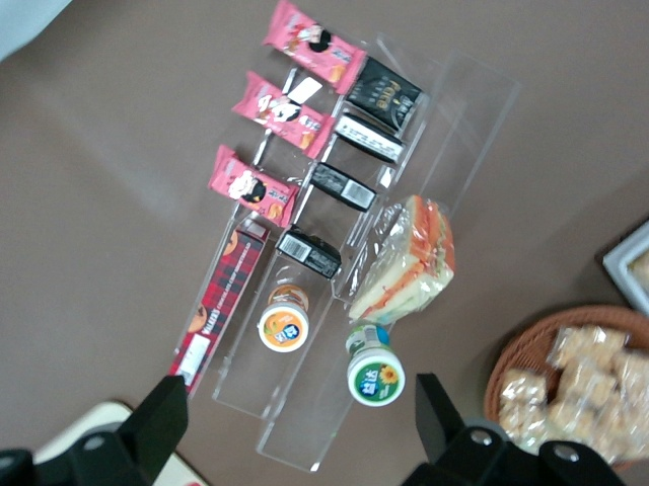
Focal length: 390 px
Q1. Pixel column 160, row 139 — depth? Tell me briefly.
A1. Pixel column 160, row 139 appears at a camera distance of 551 millimeters.

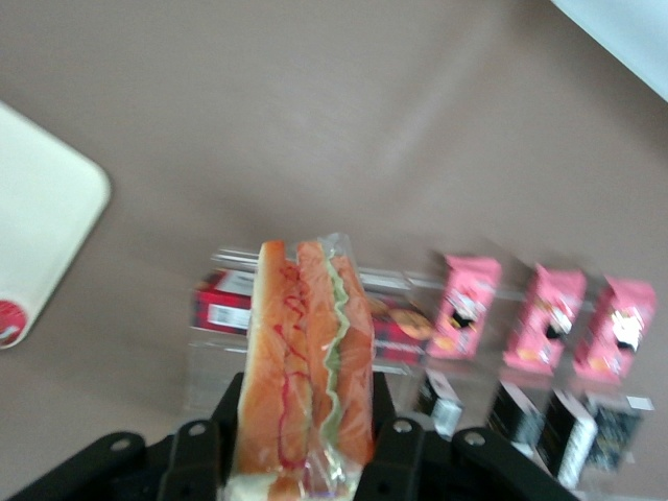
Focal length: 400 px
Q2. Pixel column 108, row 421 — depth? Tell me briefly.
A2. Pixel column 108, row 421 appears at a camera distance of 527 millimeters.

